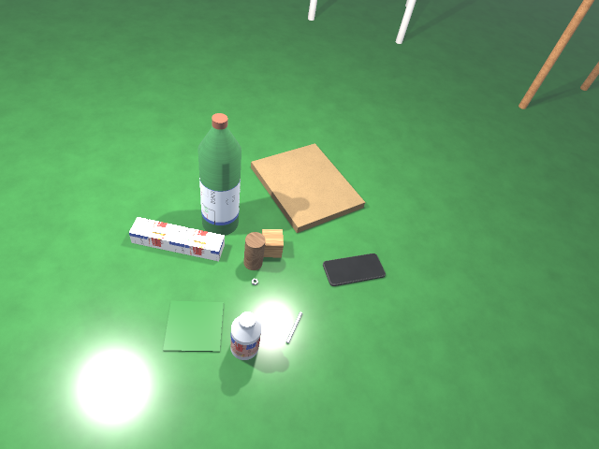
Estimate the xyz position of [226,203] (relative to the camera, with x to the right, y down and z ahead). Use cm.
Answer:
(-16.2, -4.6, 95.5)

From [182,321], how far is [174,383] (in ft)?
0.407

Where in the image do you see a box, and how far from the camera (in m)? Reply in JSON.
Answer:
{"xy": [306, 187], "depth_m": 1.150}

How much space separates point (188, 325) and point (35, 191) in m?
0.530

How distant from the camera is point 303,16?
1.830m

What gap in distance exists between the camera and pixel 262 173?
3.809 ft

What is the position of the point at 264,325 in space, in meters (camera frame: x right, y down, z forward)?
(-0.073, 0.212, 0.906)

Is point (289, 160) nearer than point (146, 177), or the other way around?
point (146, 177)

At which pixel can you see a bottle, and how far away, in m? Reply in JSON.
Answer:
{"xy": [245, 336], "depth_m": 0.788}

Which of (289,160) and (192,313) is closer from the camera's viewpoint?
(192,313)

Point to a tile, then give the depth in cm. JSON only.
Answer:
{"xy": [194, 326], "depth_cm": 87.9}

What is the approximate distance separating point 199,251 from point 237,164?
0.732ft

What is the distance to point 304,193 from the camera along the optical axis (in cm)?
113.6

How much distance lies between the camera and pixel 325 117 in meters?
1.398

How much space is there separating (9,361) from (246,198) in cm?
60.5

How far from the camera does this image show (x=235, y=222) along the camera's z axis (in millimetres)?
1033

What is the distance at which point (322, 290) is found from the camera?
98.1cm

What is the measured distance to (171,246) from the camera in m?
0.977

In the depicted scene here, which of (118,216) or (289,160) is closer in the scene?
(118,216)

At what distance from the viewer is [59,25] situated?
1.529 meters
